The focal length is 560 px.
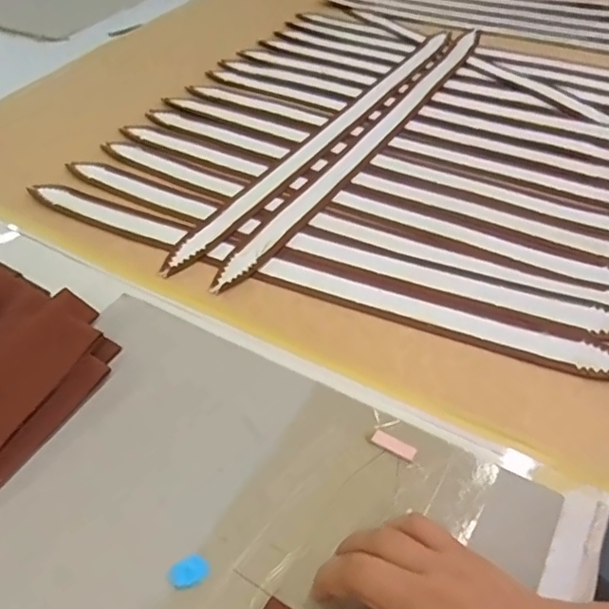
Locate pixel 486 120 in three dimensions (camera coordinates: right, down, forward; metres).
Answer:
(0.207, -0.209, 0.641)

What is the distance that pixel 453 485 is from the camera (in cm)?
35.5

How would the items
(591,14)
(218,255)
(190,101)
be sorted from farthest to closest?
(591,14), (190,101), (218,255)

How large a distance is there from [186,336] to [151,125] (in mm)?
333

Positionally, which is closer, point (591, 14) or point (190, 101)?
point (190, 101)

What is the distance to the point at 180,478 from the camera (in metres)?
0.376

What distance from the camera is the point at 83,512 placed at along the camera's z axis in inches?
14.07

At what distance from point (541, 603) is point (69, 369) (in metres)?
0.338

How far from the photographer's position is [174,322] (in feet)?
1.505

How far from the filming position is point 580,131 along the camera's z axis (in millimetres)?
615

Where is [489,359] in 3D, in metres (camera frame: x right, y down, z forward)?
(0.136, 0.041, 0.414)

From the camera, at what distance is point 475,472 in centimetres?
36.0

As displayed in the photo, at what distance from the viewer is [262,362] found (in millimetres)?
429

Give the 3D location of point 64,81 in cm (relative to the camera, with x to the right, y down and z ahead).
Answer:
(-33.2, -30.8, 77.8)

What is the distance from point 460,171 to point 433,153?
0.135ft

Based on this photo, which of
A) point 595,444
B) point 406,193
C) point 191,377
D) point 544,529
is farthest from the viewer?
point 406,193

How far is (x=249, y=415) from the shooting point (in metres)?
0.403

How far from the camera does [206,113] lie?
0.686 metres

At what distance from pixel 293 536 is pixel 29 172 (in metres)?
0.491

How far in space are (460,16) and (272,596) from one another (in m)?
0.841

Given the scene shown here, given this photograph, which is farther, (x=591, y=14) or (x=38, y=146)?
(x=591, y=14)

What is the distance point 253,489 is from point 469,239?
0.949 ft

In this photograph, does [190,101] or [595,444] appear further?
[190,101]
